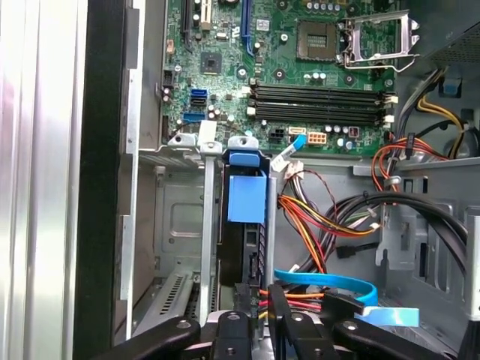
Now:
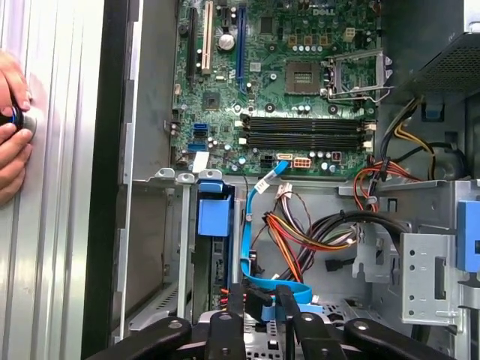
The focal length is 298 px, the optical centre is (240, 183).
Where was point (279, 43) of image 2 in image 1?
out of view
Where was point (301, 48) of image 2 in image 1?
[316, 6]
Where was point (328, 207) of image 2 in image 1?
[341, 188]
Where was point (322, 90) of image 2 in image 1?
[337, 56]
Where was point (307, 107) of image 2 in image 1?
[323, 75]
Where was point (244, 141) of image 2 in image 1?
[252, 111]
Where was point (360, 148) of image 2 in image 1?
[379, 124]
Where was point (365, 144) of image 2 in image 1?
[387, 118]
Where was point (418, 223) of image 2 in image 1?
[463, 204]
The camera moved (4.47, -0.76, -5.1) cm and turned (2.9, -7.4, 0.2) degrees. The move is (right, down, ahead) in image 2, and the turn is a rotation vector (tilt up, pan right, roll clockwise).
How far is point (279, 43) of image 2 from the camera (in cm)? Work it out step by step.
Same point in image 1: out of view, so can't triangulate
Estimated depth ≈ 35.9 cm
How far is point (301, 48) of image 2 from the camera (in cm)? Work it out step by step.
Same point in image 1: (316, 6)
Lens distortion: small
With the camera's turn undone = (316, 6) rotated by (-2.9, 7.4, -0.2) degrees = (355, 19)
Shift in x = 355 - 301 = 54 px
Pixels from centre = 355 - 240 = 115 px
Depth = (focal length × move right - pixels from centre × move ahead) / shift = (298 × 4.47 - 115 × (-5.1)) / 54 = (1332.06 - (-586.5)) / 54 = 1918.56 / 54 = 35.5 cm
